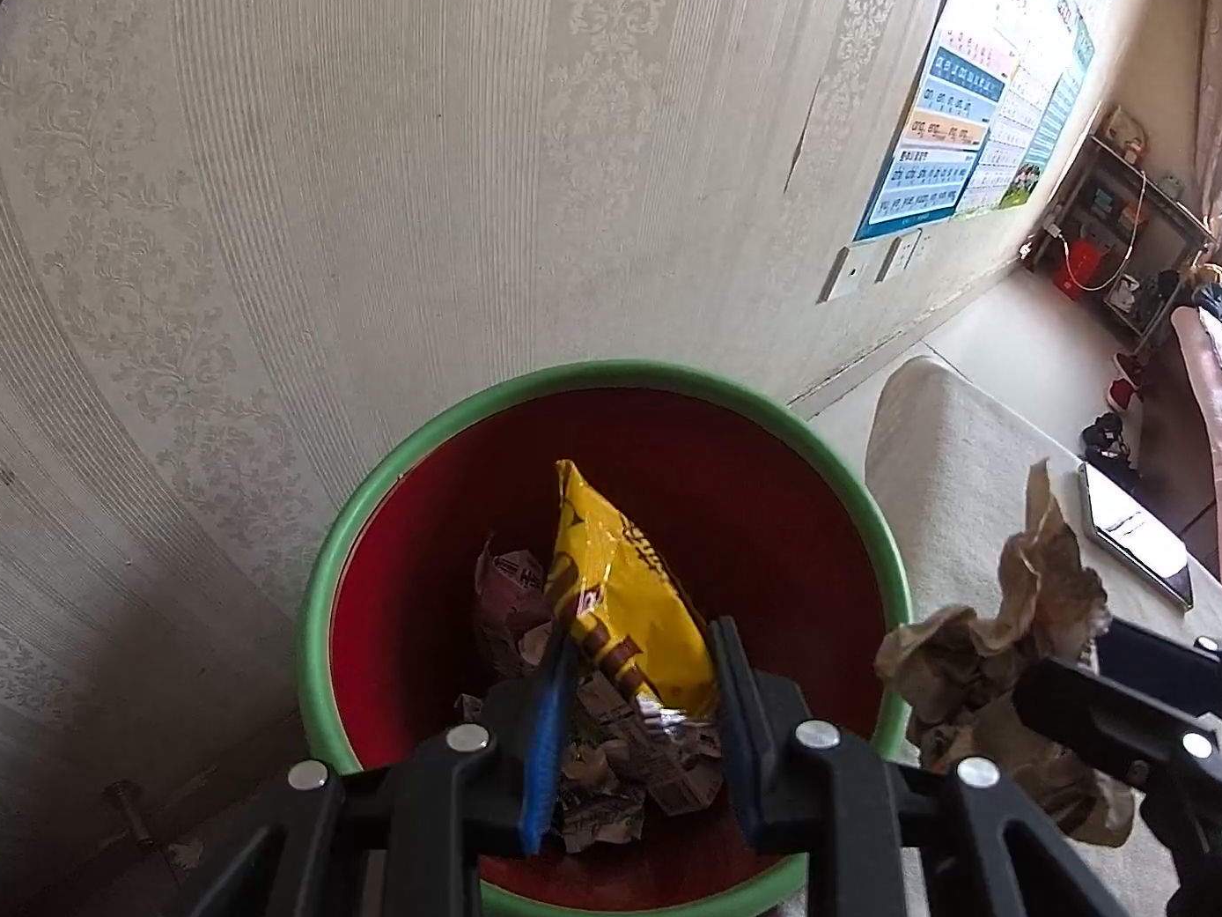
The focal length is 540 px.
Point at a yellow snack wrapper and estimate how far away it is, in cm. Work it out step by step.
Pixel: (613, 591)
Edge pixels: (559, 516), (701, 724)
Span in pixels = sqrt((701 - 559)**2 + (724 - 516)**2) = 252 px
True span ~ 5.3 cm
Distance from the camera = focal length * true span / span in pixels = 540 * 5.3 / 252 = 11.4 cm
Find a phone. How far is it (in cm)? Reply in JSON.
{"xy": [1107, 512], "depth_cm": 30.0}
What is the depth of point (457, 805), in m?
0.064
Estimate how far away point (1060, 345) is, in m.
1.430
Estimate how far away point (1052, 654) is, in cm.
10.0
